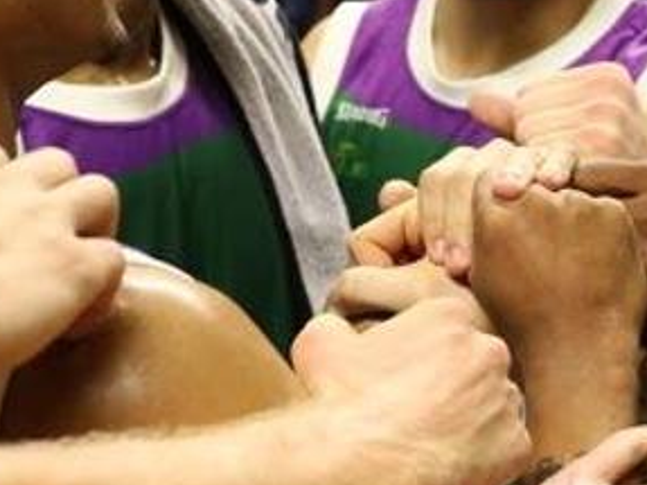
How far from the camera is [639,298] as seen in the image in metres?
2.02

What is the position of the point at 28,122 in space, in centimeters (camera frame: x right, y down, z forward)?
(-40, -16, 337)

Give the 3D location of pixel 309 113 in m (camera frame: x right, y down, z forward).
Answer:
(-0.02, -0.19, 3.55)

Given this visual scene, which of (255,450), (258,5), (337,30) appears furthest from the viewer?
(337,30)

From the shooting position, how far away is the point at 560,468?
191 centimetres

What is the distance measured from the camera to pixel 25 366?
1824 millimetres

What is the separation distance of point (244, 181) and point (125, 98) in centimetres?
20

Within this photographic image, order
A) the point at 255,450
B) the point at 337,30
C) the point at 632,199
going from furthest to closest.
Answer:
the point at 337,30 → the point at 632,199 → the point at 255,450

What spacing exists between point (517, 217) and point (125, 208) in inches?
54.6

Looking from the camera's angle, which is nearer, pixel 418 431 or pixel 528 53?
pixel 418 431

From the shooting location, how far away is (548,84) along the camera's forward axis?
2.37 m

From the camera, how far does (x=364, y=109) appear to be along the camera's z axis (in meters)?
4.20

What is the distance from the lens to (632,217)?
210 cm

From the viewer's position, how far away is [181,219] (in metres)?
3.36

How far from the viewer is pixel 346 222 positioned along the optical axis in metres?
3.53

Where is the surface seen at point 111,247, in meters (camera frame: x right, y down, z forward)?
(-0.14, 0.00, 1.60)

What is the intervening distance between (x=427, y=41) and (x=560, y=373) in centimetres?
230

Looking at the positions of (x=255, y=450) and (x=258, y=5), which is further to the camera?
(x=258, y=5)

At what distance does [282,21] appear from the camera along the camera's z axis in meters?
3.70

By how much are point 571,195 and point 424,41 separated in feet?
7.28

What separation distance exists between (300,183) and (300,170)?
3 centimetres

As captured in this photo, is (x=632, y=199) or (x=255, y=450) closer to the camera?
(x=255, y=450)

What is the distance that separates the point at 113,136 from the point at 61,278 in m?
1.85
